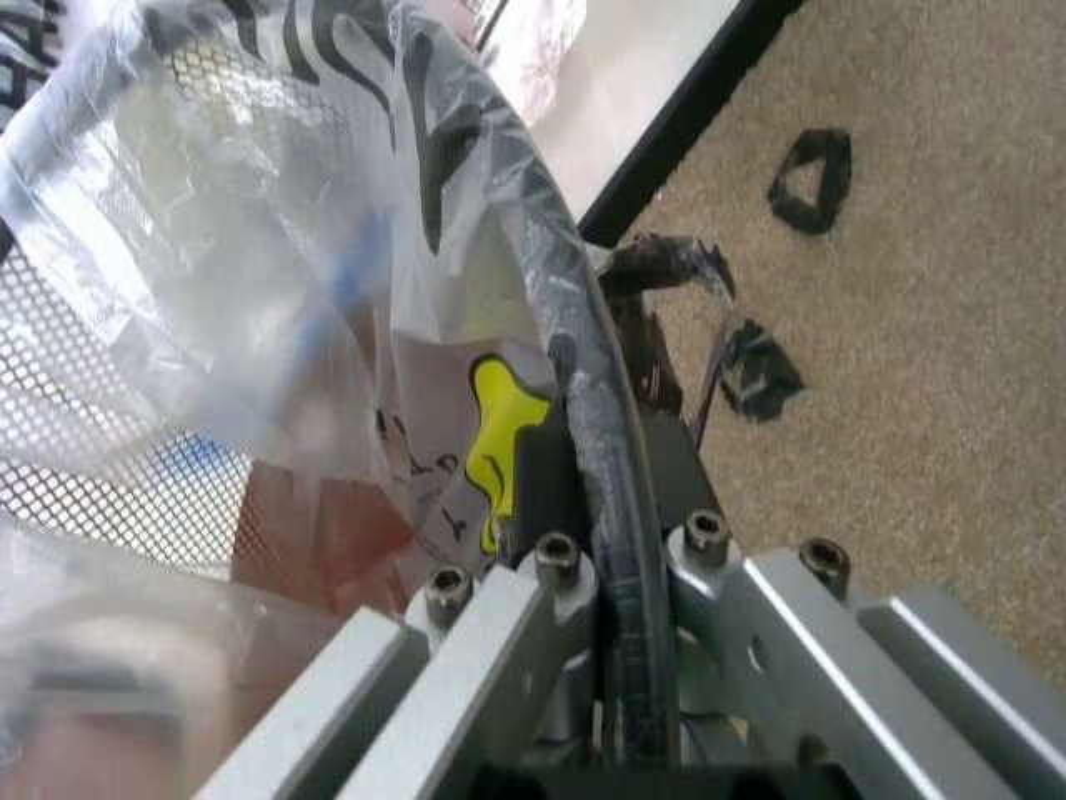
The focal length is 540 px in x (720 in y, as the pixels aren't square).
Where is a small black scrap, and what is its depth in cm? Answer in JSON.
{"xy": [830, 142], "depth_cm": 43.2}
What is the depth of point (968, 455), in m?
0.338
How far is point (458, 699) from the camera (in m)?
0.064
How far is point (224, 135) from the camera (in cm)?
14.8
